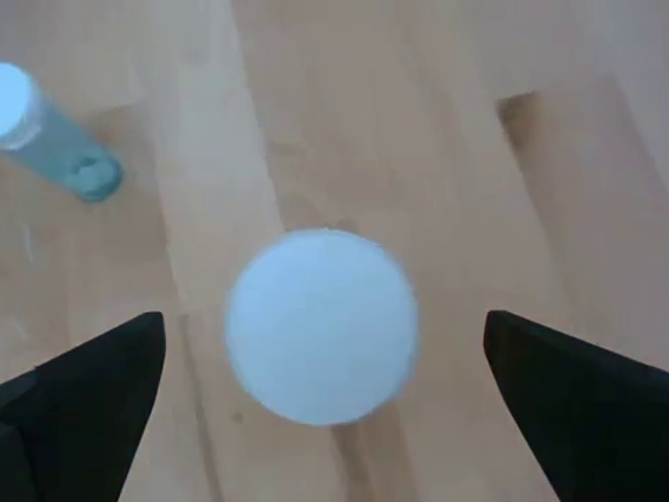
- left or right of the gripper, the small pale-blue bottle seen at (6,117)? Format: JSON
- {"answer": "left"}
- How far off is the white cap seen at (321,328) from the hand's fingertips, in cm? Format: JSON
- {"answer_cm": 0.8}
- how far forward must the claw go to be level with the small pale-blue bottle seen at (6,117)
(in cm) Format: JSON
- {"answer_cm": 4.2}
